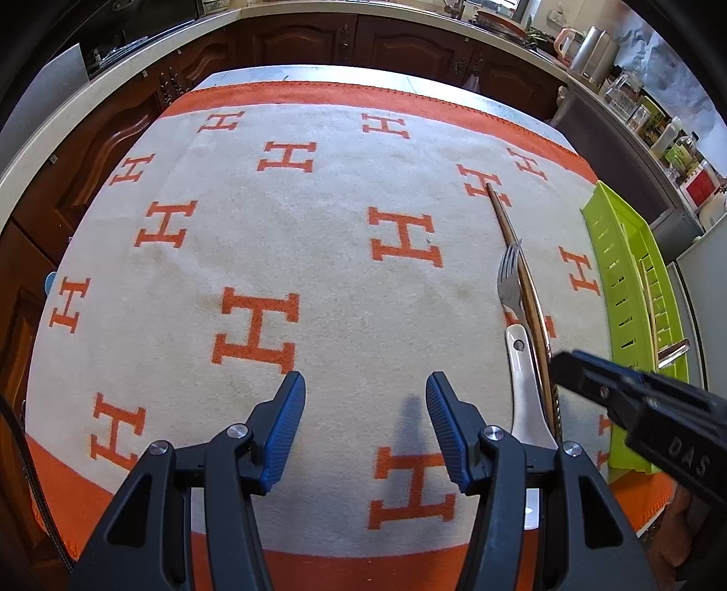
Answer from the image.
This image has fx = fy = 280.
The nearer to the camera, of the point at <378, 368> and the point at <441, 118>, is the point at <378, 368>.
Of the point at <368, 421> and the point at <155, 212>, the camera is farther from the point at <155, 212>.
In camera coordinates, the point at <518, 266> has a depth of 17.9 cm.
The camera is separated from the point at <419, 257> by 17.4 cm.
Along the camera's viewing axis, the point at <483, 298> is 16.8 cm out.
The distance separating the point at <368, 421> and the point at <483, 298> is roughly 10.4 cm.
distance from the point at <419, 257> to the point at <518, 266> is roughly 7.7 cm
